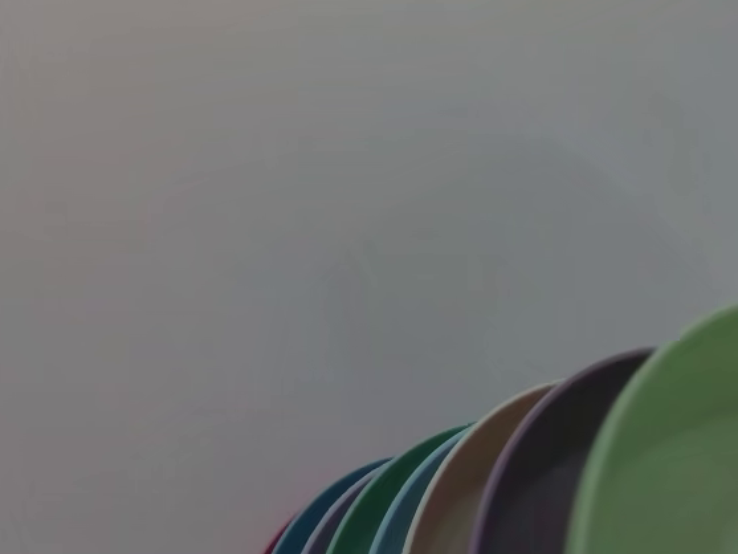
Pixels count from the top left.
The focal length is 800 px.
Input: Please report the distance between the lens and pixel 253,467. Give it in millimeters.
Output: 363 millimeters.
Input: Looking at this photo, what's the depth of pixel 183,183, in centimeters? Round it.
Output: 39 centimeters.
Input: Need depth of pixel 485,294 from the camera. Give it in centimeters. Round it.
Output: 41 centimeters.
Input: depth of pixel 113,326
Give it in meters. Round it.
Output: 0.37 meters.
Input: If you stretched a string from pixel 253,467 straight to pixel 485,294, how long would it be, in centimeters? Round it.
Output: 14 centimeters.
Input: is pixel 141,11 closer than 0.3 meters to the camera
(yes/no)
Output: No.
